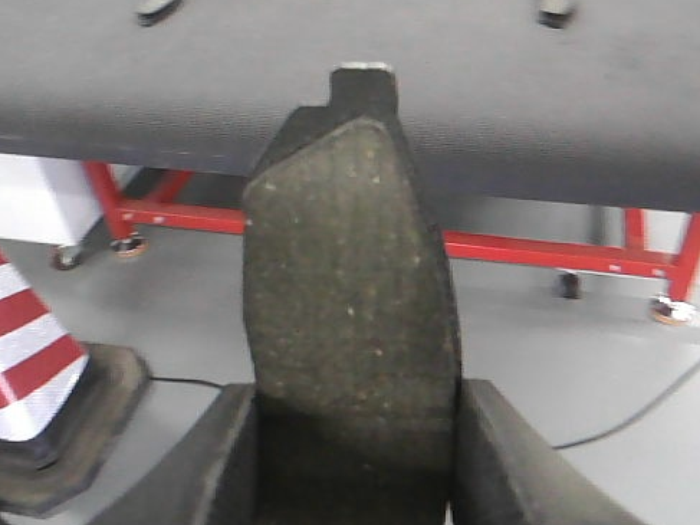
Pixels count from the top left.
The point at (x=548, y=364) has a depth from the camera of 56.6 in.
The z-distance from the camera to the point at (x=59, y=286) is 70.5 in.
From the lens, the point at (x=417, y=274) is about 4.3 in away.
